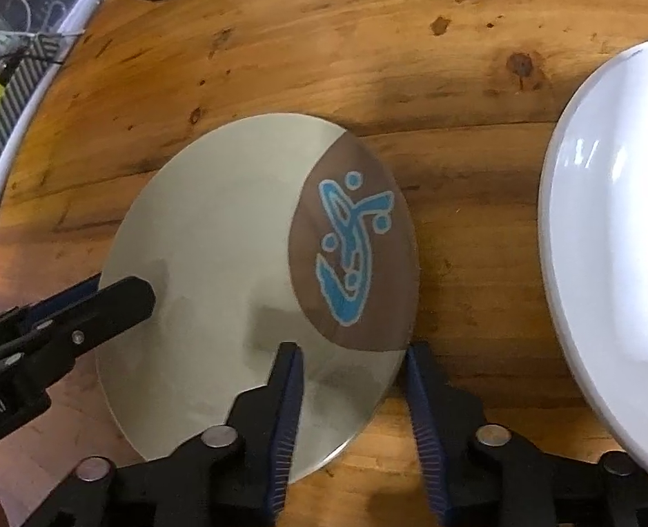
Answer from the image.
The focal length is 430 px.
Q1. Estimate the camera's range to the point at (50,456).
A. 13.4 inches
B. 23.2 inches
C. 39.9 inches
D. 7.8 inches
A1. D.

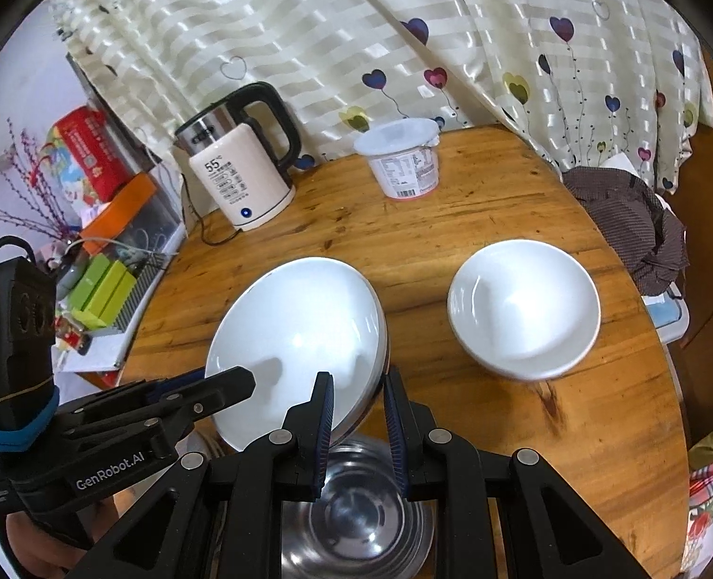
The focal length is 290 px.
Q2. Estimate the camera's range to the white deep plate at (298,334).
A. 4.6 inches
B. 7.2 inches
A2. B.

